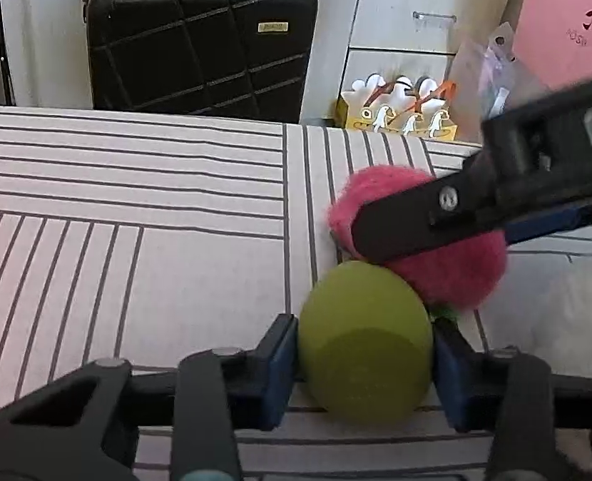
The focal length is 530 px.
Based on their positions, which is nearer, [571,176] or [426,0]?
[571,176]

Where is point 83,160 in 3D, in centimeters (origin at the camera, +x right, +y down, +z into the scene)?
(-9.4, -3.4, 21.8)

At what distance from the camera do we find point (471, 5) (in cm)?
99.7

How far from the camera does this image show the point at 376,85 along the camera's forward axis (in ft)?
3.606

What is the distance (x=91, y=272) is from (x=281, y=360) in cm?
9.1

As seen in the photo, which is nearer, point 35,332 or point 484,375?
point 484,375

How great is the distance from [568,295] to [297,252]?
0.329 ft

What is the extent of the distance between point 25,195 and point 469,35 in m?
1.070

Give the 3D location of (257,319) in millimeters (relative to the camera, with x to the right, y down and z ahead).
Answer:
(-13, 26, 177)

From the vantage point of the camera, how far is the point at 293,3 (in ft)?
2.385

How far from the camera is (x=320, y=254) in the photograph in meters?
0.201

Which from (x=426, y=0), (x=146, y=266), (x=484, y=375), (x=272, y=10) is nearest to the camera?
(x=484, y=375)

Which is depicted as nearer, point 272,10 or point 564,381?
point 564,381

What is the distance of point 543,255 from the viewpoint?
215mm

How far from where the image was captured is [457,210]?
0.408 ft

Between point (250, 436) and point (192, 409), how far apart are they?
0.236 feet

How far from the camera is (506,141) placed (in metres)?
0.093

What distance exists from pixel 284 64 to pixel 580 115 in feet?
2.478

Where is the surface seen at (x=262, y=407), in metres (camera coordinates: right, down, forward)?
(-0.007, 0.033, 0.103)

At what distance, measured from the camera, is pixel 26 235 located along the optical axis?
0.186 meters

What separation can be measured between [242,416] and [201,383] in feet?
0.052

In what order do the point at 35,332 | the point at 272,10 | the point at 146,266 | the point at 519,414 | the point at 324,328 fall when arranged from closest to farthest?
the point at 519,414, the point at 324,328, the point at 35,332, the point at 146,266, the point at 272,10

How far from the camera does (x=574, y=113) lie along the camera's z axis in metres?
0.084
